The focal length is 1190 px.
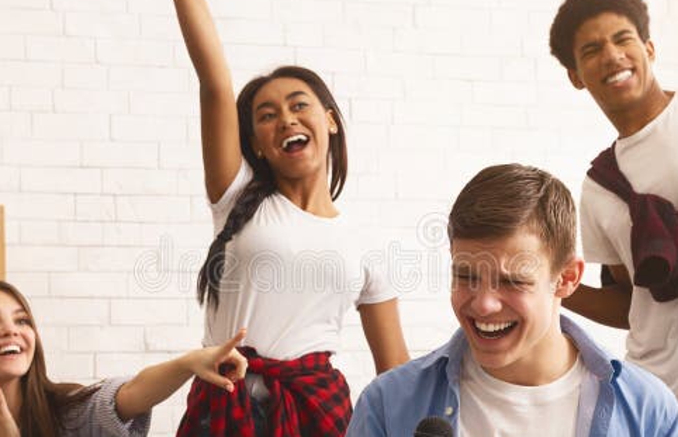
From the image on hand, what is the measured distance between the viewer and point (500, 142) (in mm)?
4294

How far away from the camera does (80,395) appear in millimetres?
2613

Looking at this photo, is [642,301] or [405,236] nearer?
[642,301]

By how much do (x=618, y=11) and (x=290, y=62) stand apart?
190cm

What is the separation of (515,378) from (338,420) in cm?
56

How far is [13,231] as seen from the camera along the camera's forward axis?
12.7 feet

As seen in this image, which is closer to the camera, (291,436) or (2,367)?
(291,436)

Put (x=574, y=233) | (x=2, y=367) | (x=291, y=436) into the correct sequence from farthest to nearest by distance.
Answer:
(x=2, y=367) > (x=291, y=436) > (x=574, y=233)

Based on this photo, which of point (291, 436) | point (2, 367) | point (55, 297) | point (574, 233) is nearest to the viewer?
point (574, 233)

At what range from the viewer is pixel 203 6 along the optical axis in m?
2.25

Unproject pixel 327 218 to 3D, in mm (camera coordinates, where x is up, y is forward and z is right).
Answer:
(0, 2302, -23)

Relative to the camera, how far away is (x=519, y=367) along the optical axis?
5.57 ft

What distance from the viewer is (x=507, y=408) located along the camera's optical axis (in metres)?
1.68

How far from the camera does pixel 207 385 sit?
213 centimetres

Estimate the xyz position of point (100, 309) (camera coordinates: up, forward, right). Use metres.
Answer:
(-0.30, 3.91, -0.78)

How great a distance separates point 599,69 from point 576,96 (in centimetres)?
202

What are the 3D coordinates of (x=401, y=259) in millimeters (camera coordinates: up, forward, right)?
(-142, 4164, 219)

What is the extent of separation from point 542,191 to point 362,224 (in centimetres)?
248

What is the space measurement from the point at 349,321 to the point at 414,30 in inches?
41.8

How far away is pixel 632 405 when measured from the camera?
1646 mm

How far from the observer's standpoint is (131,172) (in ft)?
13.1

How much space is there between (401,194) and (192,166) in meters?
0.74

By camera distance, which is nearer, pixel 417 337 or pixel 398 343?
pixel 398 343
